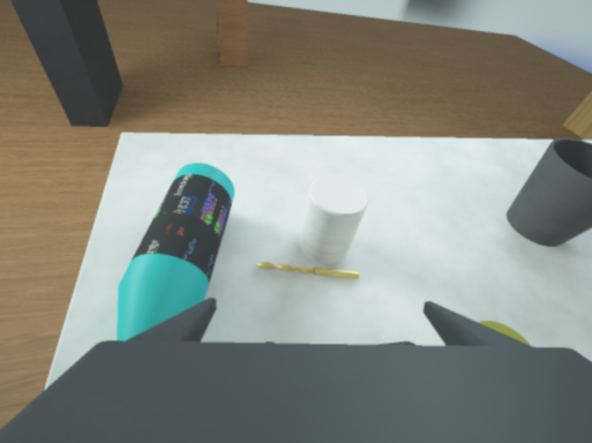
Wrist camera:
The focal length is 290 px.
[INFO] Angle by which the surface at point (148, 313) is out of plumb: 67°
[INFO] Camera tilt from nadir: 45°
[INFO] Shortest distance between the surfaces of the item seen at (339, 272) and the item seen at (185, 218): 3.1 centimeters
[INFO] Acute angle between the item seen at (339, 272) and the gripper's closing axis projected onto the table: 1°
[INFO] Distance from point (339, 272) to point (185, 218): 12.4 centimeters
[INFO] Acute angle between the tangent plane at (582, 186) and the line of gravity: 9°
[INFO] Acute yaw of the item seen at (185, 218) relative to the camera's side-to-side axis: 87°
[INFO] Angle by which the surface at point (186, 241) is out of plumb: 66°
